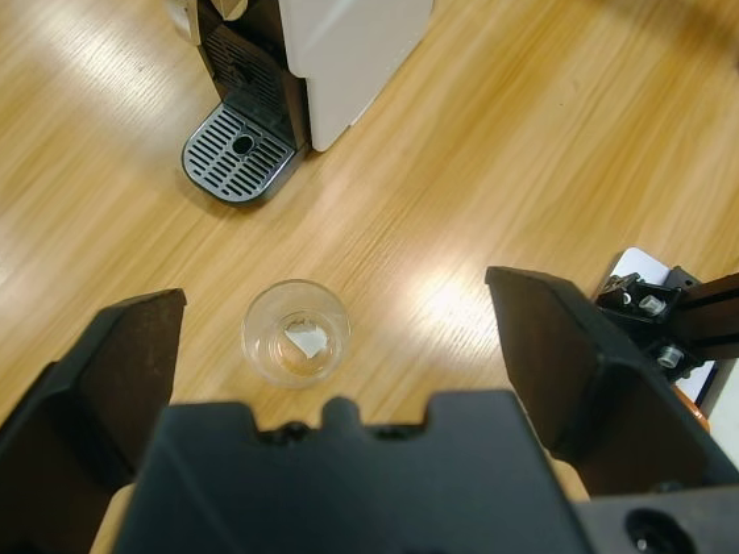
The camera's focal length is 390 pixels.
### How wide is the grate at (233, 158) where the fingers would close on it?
It measures about 0.083 m.

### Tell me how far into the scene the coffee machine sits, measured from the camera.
The camera is 0.239 m from the coffee machine.

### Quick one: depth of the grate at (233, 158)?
Roughly 0.336 m.

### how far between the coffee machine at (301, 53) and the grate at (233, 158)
I'd say 0.119 m.

